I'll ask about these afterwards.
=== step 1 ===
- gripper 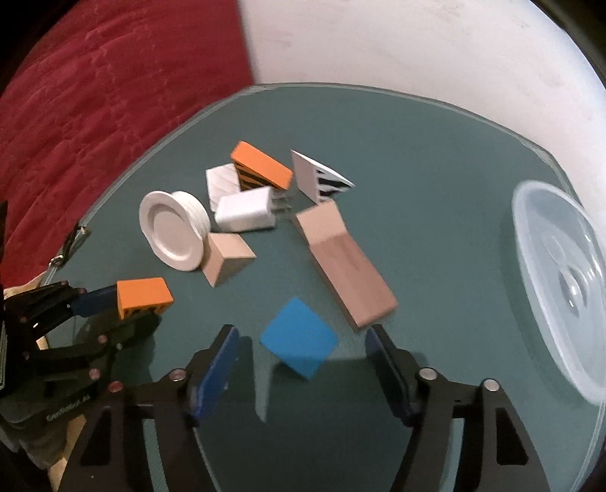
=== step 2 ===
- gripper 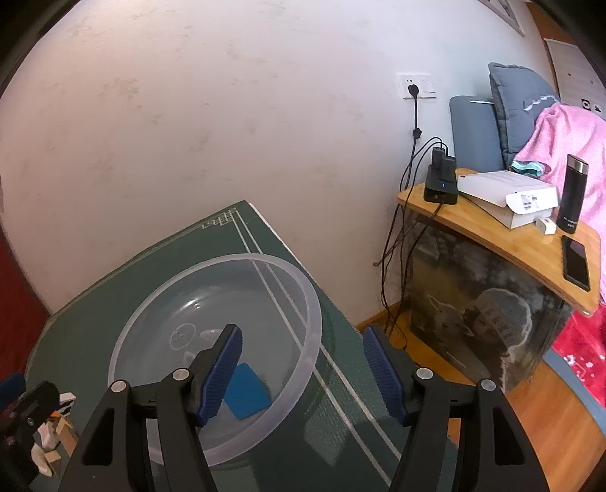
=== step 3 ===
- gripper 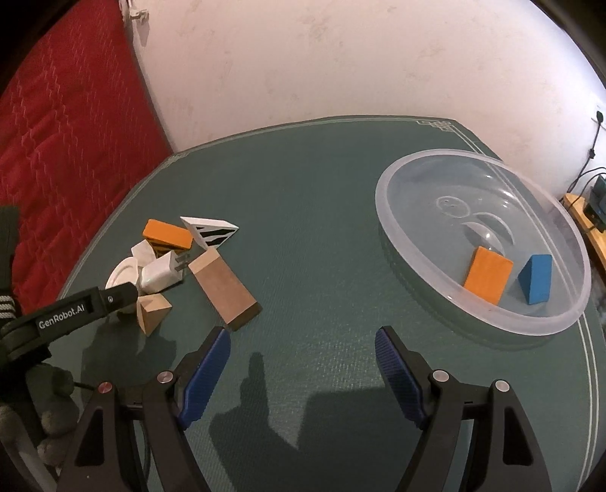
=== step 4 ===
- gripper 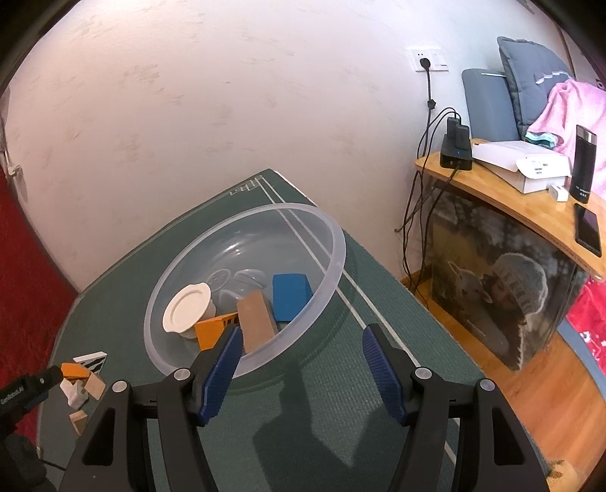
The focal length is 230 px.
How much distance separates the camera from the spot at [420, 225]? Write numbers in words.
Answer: Twenty-nine inches
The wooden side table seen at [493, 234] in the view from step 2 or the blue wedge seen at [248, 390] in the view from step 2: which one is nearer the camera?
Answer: The blue wedge
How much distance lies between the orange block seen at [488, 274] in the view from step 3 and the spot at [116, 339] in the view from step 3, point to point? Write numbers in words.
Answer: Thirteen inches
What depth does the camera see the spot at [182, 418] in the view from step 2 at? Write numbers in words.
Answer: Two inches
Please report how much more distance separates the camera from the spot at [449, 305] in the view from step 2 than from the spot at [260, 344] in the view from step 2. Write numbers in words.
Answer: Sixteen inches
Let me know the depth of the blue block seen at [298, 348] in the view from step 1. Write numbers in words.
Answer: Four inches
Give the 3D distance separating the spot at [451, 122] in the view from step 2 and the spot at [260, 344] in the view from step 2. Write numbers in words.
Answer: Thirty-six inches
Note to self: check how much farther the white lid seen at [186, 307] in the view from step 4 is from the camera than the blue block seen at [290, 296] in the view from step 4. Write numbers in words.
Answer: One inch
